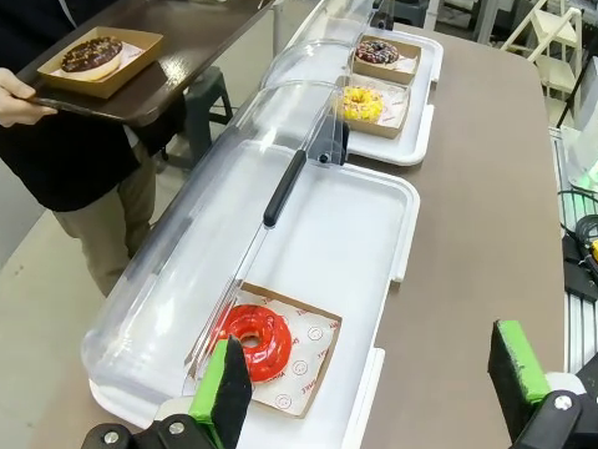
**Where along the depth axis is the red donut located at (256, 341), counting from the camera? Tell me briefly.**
That's 50.1 centimeters.

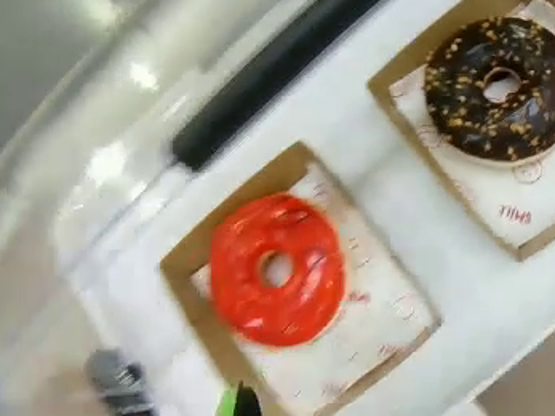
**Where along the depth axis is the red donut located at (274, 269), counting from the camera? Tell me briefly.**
That's 35.4 centimeters.

